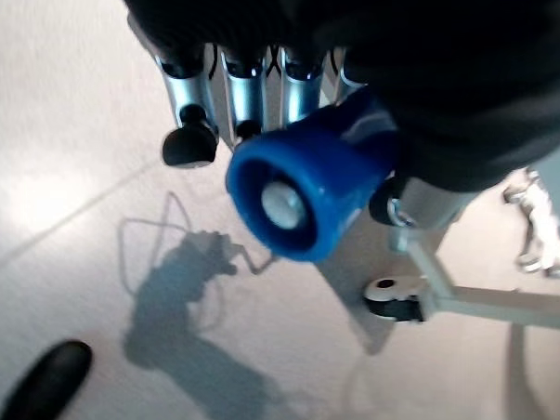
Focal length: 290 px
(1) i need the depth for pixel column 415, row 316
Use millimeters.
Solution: Roughly 539 millimeters.
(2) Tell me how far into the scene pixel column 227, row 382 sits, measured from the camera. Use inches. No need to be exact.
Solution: I'd estimate 18 inches.
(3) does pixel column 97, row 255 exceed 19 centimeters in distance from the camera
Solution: yes
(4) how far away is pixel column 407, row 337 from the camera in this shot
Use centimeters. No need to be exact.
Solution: 67 centimeters from the camera.
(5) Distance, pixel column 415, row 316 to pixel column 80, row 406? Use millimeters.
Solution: Straight line: 552 millimeters.
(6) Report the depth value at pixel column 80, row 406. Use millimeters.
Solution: Depth: 376 millimeters.
